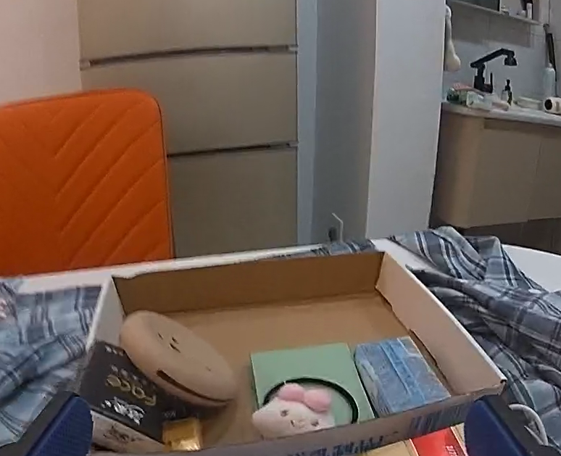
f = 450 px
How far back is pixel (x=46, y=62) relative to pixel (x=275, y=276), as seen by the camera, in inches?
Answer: 36.0 inches
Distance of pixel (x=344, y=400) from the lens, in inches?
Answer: 10.2 inches
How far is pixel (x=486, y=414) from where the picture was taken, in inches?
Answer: 3.7 inches
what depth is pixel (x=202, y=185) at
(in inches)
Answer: 42.8 inches
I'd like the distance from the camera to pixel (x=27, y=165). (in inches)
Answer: 23.6 inches
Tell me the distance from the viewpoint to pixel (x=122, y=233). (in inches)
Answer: 23.9 inches
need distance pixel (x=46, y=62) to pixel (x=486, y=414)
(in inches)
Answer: 62.3 inches
